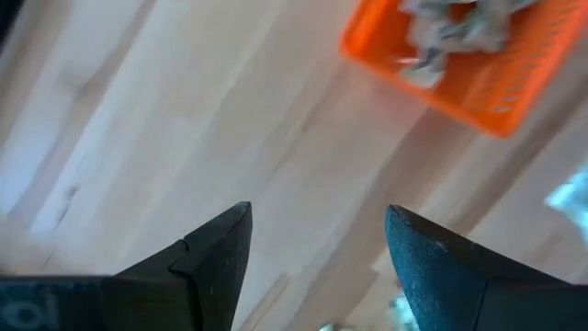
To line the gripper up with the orange bin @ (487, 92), it needs to move 12 centimetres to the right.
To be aimed dead at the orange bin, I should move in my camera view up.
Moving straight along its axis, the tool tip reaches the level of the orange bin after 12 centimetres.
